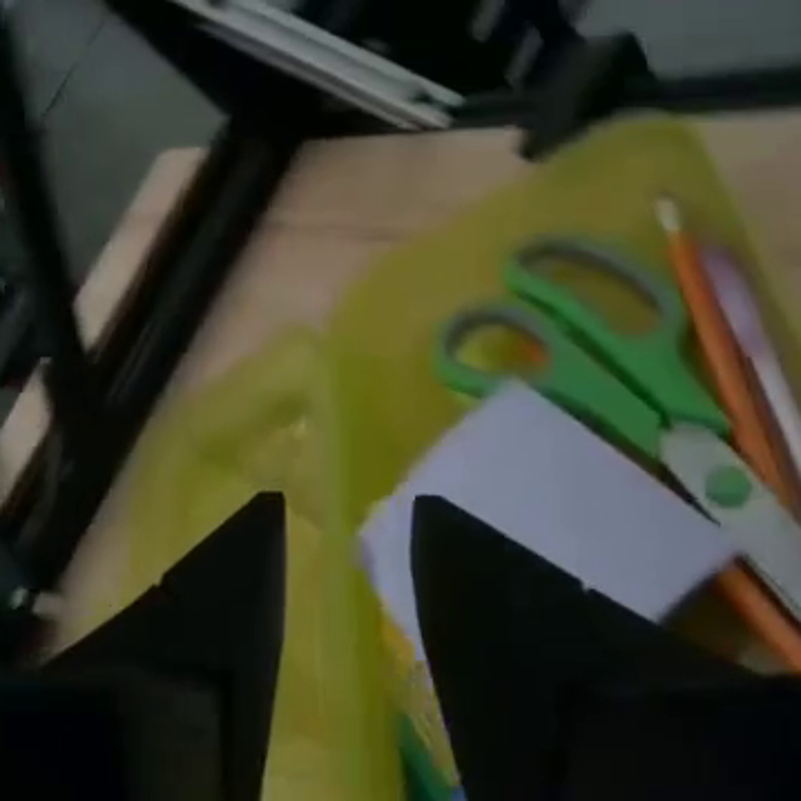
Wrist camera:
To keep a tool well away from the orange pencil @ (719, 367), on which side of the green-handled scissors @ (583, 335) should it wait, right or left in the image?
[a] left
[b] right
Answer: a
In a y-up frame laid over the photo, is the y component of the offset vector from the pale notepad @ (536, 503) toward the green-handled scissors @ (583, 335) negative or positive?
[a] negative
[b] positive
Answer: b
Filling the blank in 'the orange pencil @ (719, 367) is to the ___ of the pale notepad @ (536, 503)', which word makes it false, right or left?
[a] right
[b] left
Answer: b
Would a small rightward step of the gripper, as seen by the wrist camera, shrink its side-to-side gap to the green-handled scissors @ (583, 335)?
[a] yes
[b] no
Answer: a
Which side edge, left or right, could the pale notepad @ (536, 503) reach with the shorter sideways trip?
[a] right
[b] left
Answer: a
